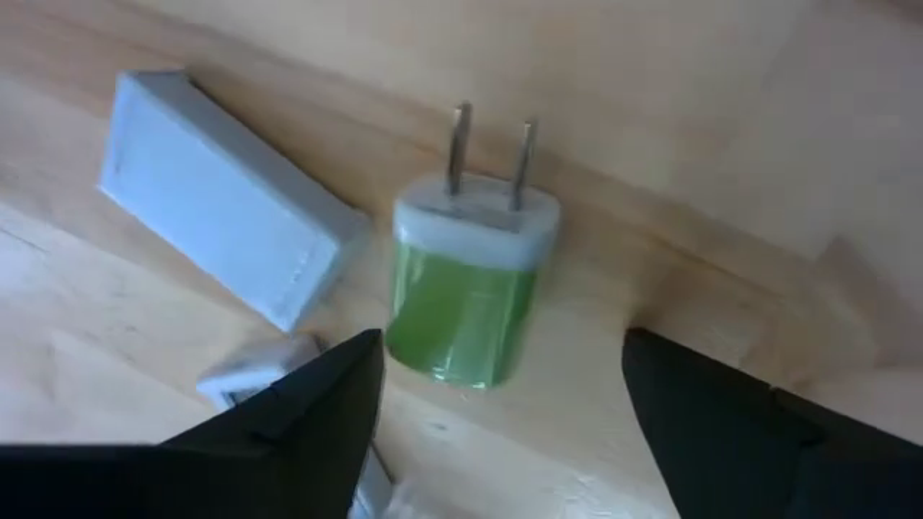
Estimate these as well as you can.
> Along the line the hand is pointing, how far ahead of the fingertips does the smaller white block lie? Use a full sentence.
Moving straight along its axis, the tool tip reaches the level of the smaller white block after 1 cm.
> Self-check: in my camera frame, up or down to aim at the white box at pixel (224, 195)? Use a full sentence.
In the wrist camera image, pointing straight at the white box requires the gripper to move up.
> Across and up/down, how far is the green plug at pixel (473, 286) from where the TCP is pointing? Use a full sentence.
For the TCP to aim directly at the green plug, the required in-plane correction is 1 cm left and 2 cm up.
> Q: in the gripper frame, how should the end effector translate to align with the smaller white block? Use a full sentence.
The in-plane displacement between the gripper axis and the smaller white block amounts to 7 cm left and 1 cm down.
